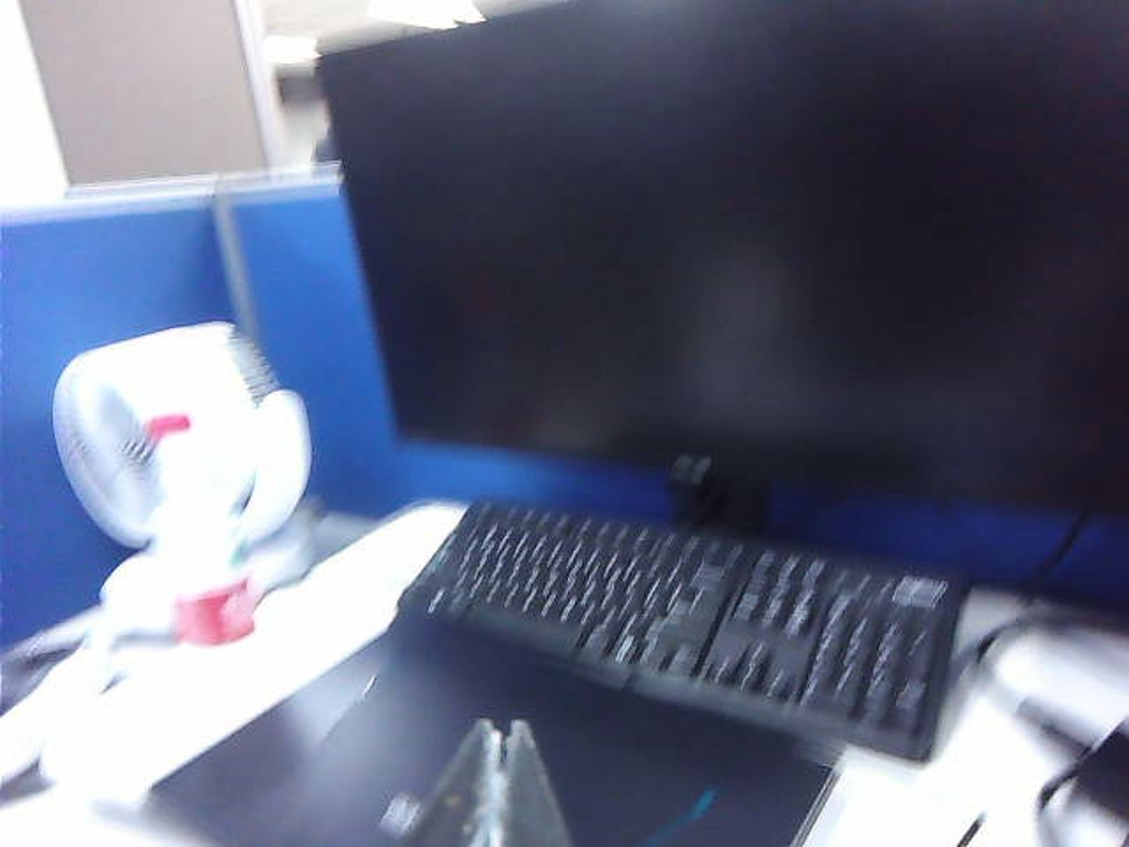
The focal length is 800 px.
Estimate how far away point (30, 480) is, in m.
0.82
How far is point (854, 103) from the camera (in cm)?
47.3
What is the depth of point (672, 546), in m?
0.68
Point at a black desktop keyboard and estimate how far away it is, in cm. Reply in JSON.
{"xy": [808, 643], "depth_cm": 56.7}
